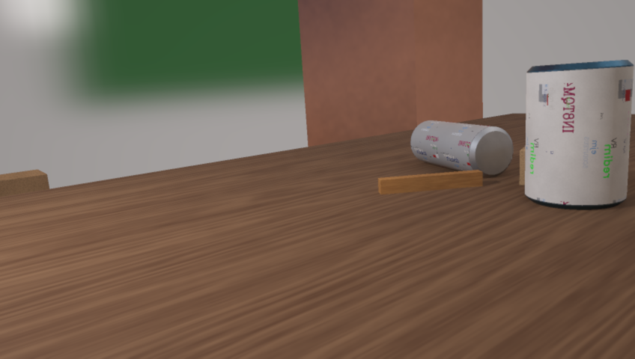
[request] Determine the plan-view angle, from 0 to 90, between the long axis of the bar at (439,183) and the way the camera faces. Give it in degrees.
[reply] 86°.
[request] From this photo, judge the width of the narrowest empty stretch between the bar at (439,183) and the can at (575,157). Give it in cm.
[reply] 5.1cm.
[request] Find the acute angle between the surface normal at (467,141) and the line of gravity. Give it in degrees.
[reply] 61°.
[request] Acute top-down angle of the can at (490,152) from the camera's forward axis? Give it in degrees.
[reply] 16°.
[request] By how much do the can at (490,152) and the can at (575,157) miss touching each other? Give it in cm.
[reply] 7.0cm.
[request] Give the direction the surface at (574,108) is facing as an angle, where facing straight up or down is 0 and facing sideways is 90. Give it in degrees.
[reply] 90°.
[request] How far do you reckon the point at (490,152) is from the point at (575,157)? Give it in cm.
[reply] 13.6cm.
